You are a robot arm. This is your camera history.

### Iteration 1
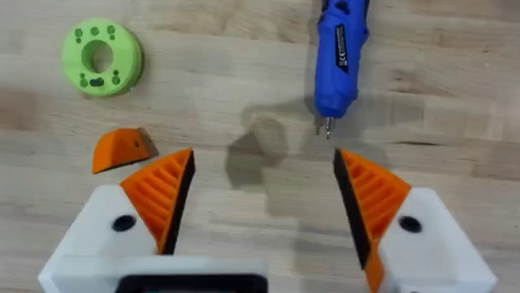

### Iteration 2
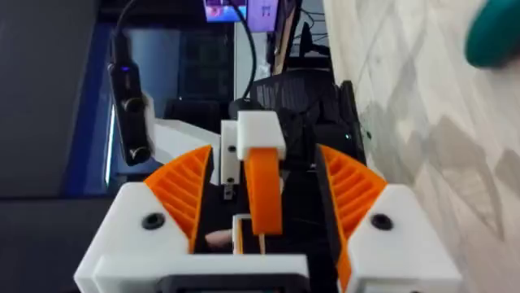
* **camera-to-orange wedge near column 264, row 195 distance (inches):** 8
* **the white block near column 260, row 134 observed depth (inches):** 9
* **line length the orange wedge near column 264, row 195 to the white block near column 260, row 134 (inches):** 2
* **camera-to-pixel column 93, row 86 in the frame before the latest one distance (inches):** 13
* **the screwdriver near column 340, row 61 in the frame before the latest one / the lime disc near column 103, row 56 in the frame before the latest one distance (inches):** 11
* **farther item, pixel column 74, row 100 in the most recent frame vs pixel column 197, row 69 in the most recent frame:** pixel column 197, row 69 in the most recent frame
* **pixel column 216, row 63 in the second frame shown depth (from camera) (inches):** 115
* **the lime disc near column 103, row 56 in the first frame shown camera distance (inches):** 14
